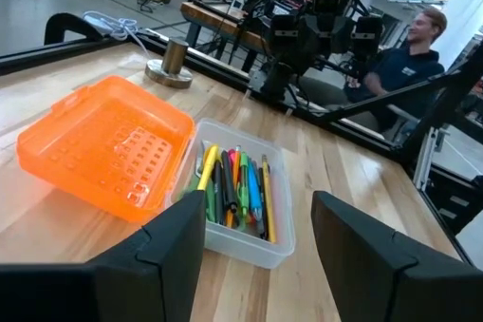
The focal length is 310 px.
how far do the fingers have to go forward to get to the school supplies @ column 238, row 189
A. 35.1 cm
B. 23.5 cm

B.

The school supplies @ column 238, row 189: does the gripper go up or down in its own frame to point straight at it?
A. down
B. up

A.

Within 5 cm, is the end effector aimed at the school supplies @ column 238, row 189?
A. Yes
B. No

B.

